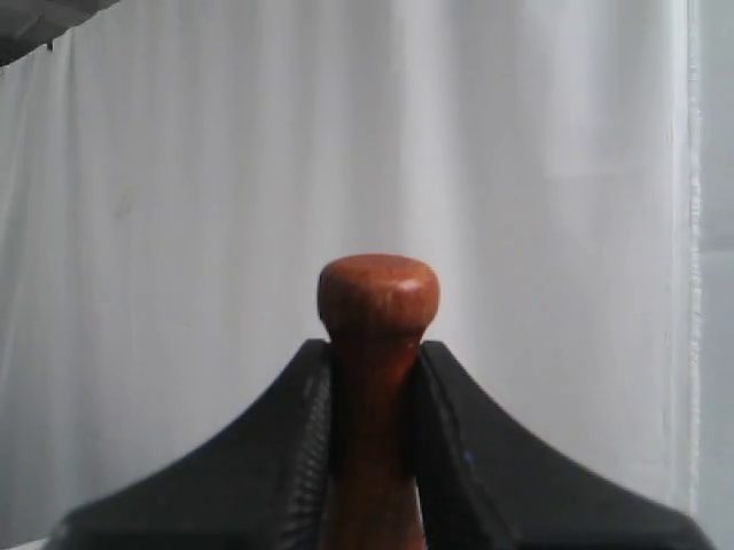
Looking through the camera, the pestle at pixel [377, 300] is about 10.5cm away.
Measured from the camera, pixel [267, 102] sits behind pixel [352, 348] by 61.1cm.
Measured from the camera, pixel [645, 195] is 47.9cm away.
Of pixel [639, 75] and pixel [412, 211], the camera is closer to pixel [639, 75].
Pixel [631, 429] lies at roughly 48.0cm from the camera.
